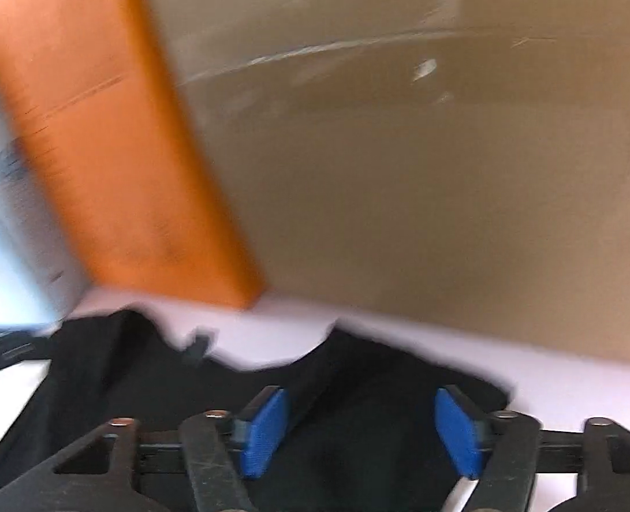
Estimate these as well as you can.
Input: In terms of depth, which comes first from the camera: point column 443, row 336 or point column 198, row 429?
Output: Point column 198, row 429
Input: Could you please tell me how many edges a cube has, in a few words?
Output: Twelve edges
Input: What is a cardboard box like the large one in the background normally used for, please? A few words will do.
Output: Packing, storing or shipping things
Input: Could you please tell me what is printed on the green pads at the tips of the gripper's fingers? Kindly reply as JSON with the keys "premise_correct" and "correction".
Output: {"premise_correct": false, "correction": "The pads on the gripper's fingers are blue, not green, and no print can be seen on them."}
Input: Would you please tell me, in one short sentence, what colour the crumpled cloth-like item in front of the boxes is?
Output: The crumpled cloth-like item is black.
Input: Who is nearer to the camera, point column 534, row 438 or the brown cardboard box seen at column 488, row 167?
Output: Point column 534, row 438
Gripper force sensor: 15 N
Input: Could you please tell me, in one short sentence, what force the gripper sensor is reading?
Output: The gripper force sensor is reading 15 N.
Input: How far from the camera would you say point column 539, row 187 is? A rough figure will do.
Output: About 13 cm
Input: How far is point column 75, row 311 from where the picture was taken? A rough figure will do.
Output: About 34 cm
